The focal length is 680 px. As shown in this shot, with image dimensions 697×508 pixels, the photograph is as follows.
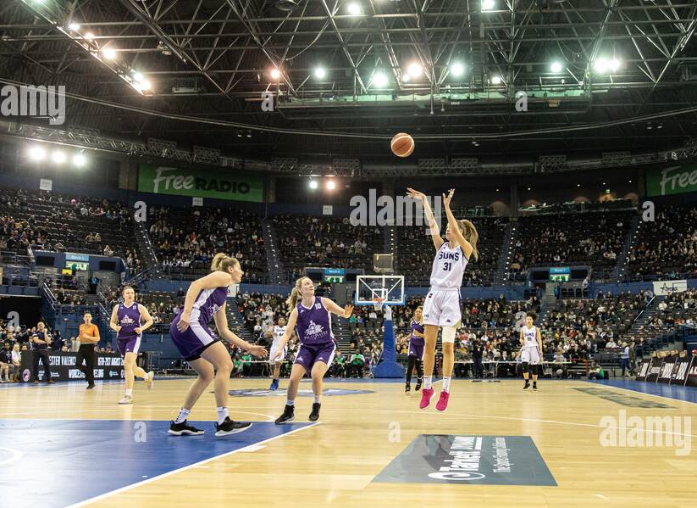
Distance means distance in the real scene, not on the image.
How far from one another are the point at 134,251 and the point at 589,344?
25979 mm

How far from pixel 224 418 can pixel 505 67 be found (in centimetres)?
2481

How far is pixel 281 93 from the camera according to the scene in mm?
29955

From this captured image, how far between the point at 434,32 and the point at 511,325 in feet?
58.5

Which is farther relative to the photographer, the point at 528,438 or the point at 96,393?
the point at 96,393

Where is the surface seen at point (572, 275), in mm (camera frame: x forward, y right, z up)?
(41082, 13750, -1298)

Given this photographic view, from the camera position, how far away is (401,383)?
83.0ft

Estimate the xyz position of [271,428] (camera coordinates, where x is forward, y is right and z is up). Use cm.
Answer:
(815, -90, -206)

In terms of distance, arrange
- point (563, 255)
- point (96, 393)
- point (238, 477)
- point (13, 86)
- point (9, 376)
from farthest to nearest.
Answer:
1. point (563, 255)
2. point (13, 86)
3. point (9, 376)
4. point (96, 393)
5. point (238, 477)

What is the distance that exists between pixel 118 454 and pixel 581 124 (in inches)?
1457

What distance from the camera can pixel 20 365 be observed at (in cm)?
2408

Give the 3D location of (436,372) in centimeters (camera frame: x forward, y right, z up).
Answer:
(2642, 345, -461)

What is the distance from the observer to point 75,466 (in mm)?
5342

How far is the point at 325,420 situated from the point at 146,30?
910 inches

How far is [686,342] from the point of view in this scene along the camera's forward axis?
103 ft

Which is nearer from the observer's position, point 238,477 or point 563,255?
point 238,477

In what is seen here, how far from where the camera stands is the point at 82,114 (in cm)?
4013

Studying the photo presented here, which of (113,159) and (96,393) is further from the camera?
(113,159)

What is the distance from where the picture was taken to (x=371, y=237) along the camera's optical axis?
4572 centimetres

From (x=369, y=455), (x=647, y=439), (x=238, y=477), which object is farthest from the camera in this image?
(x=647, y=439)

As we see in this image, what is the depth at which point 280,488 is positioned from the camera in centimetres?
430

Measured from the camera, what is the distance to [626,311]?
3605 cm

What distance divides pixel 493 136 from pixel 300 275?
564 inches
